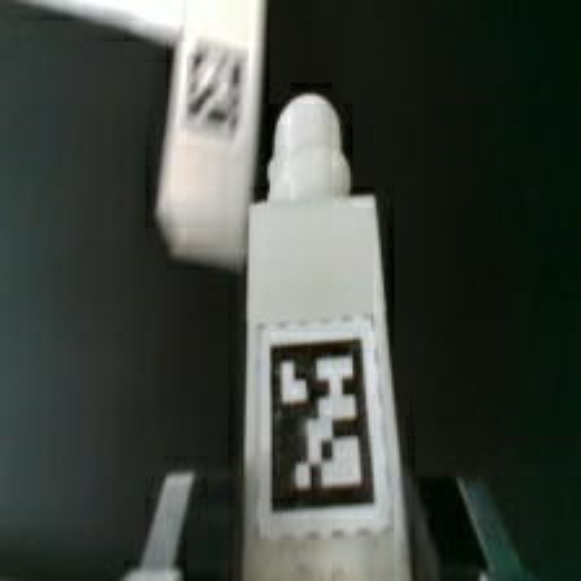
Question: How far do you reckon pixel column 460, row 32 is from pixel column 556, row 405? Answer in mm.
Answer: Just about 108 millimetres.

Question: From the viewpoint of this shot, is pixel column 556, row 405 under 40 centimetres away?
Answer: yes

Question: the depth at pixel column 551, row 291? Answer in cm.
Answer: Its depth is about 18.5 centimetres.

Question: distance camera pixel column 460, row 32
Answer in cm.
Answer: The depth is 20.4 centimetres.

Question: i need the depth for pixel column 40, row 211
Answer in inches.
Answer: The depth is 6.7 inches.

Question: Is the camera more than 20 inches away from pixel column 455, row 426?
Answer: no

